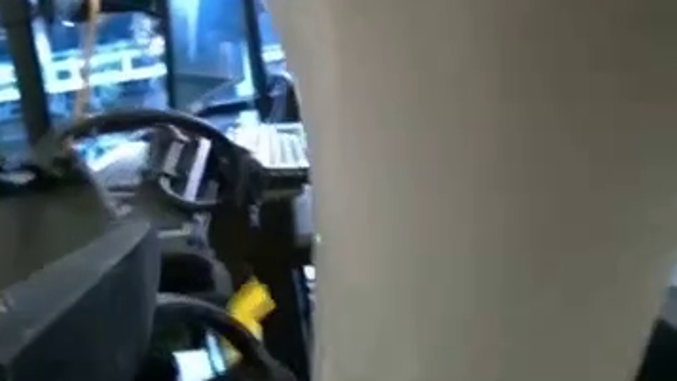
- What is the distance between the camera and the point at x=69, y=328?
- Approximately 7.2 cm.
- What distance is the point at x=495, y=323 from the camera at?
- Approximately 6.9 cm.
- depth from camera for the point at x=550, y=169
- Approximately 6.1 cm.
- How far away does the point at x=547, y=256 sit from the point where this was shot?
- Approximately 6.5 cm.
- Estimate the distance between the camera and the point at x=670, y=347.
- Approximately 7.2 cm.
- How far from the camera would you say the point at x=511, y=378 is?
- Approximately 7.1 cm.
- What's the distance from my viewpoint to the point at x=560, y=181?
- Approximately 6.1 cm.
